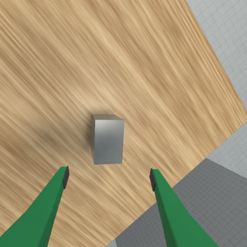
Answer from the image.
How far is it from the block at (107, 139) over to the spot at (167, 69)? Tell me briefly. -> Roughly 16.9 cm.
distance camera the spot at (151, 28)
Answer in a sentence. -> It's about 28.6 cm away.
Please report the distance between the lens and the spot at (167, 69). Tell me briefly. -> Estimated at 30.6 cm.
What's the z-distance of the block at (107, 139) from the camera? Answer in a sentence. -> That's 23.3 cm.
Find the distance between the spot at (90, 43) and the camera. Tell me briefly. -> 26.5 cm.
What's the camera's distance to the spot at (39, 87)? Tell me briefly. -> Close to 25.6 cm.
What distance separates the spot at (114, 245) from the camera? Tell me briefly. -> Depth: 123.2 cm.
